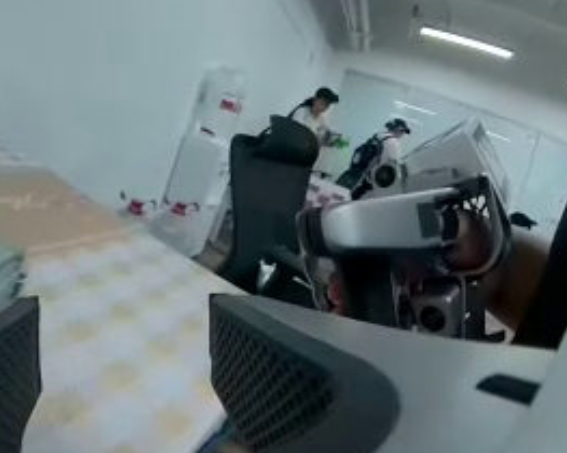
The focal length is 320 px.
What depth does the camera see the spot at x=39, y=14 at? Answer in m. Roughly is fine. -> I'd say 0.71 metres.
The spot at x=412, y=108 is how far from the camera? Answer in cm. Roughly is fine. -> It's roughly 510 centimetres from the lens.
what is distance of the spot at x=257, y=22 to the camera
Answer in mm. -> Its depth is about 2313 millimetres.
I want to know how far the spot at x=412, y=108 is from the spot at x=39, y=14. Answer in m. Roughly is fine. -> Just about 5.30 metres.
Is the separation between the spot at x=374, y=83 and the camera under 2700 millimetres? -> No.
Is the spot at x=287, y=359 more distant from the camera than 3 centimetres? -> Yes.
